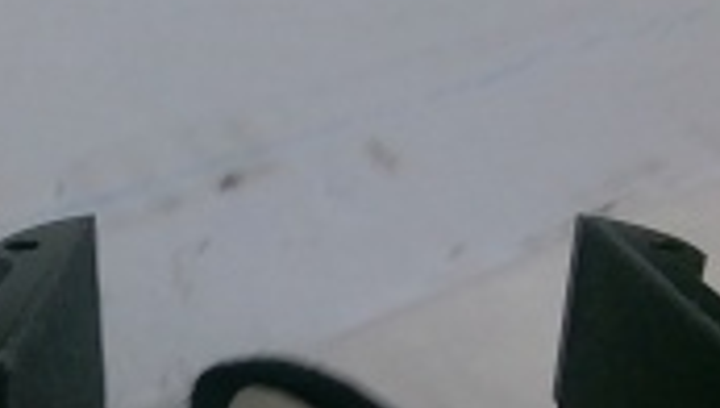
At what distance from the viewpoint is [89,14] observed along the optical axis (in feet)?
0.576

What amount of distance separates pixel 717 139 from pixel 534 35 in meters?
0.047

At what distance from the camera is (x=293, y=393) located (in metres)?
0.135

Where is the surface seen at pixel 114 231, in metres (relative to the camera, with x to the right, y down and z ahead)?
(-0.040, 0.004, 0.144)

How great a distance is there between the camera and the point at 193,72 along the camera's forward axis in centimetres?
17.4

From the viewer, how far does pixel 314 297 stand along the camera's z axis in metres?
0.148

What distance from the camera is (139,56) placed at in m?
0.172

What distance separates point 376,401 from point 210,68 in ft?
0.246

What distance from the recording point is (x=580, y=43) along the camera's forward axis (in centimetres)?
22.3

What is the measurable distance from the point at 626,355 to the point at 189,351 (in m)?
0.065

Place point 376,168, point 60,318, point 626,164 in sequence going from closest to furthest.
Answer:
point 60,318 → point 376,168 → point 626,164

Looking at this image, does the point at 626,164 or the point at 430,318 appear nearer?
the point at 430,318

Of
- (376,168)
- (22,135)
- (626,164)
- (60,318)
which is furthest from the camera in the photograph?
(626,164)

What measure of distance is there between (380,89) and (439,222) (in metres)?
0.035

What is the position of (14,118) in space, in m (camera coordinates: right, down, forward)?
(-0.060, -0.015, 0.152)

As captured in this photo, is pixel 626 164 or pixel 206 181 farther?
pixel 626 164

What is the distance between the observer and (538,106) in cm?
20.3

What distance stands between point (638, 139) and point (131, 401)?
130mm

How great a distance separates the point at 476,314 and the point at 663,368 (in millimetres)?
68

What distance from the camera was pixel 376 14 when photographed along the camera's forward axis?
20.6 cm

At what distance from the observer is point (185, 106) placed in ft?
0.549

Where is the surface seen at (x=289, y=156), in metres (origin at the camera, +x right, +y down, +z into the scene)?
(-0.014, -0.009, 0.168)
